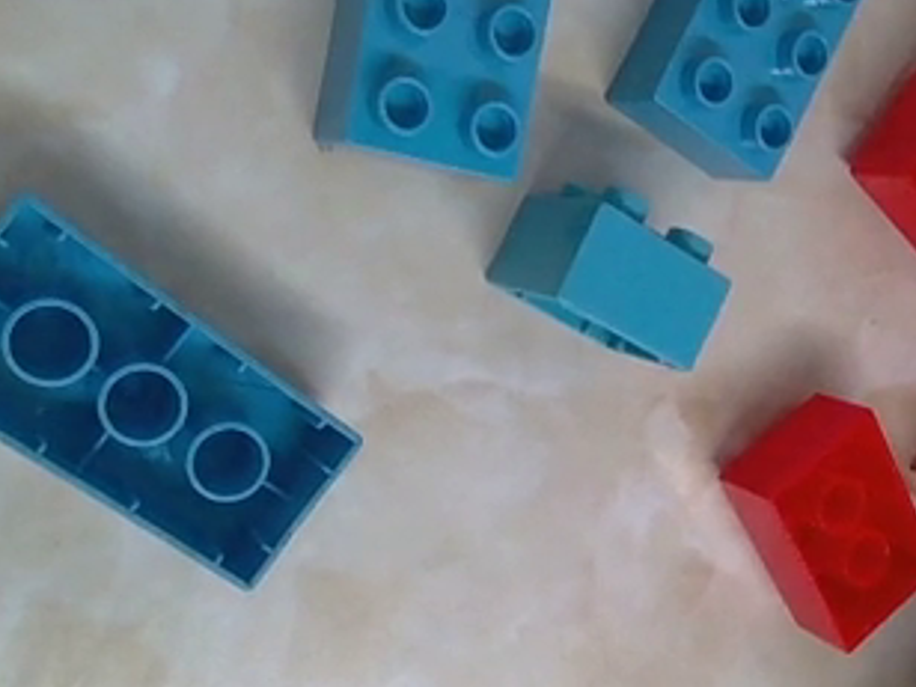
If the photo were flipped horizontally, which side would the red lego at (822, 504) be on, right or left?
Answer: Left.
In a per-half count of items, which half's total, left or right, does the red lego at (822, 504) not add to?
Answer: Left.
